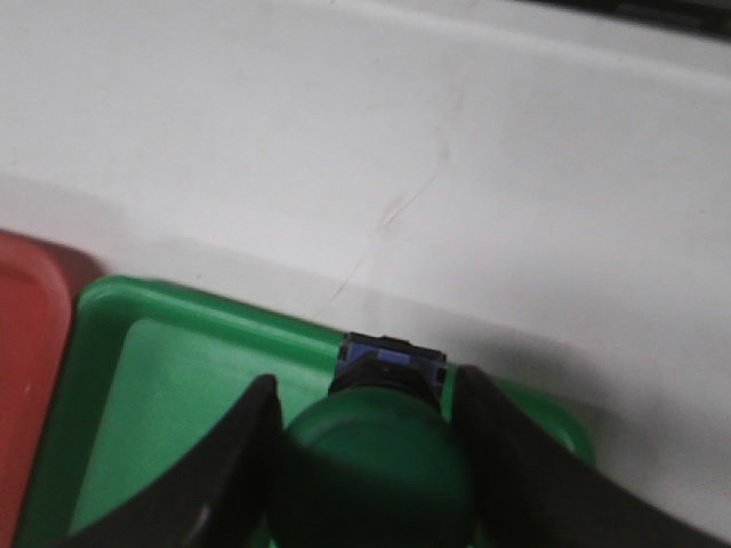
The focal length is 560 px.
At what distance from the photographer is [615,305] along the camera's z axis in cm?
26.7

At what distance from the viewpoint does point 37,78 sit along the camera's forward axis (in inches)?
12.35

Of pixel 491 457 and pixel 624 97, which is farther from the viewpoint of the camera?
pixel 624 97

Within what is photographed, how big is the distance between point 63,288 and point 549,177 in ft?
0.78

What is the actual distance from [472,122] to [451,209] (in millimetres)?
45

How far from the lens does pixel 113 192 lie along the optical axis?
0.30 m

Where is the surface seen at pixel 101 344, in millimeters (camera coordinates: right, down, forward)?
(-130, 42, 282)

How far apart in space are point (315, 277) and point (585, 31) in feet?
0.59

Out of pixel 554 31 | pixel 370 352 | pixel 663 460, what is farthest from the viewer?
pixel 554 31

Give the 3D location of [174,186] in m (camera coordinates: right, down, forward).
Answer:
(-0.099, -0.039, 0.298)

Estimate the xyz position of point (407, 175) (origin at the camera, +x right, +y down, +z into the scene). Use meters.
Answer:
(0.023, -0.043, 0.284)

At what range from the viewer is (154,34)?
308 mm

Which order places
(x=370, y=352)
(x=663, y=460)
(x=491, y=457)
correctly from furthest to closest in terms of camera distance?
(x=663, y=460)
(x=370, y=352)
(x=491, y=457)

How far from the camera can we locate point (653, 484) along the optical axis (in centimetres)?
25.9

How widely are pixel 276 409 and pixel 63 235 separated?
25.0 centimetres

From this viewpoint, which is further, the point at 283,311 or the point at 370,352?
the point at 283,311

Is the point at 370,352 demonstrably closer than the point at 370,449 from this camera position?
No

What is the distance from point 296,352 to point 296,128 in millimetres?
116

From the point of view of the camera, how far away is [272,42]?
299mm

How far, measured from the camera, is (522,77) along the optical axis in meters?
0.28

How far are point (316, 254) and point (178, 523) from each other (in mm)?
222

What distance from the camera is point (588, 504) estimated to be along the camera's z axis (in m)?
0.07

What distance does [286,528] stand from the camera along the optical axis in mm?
87
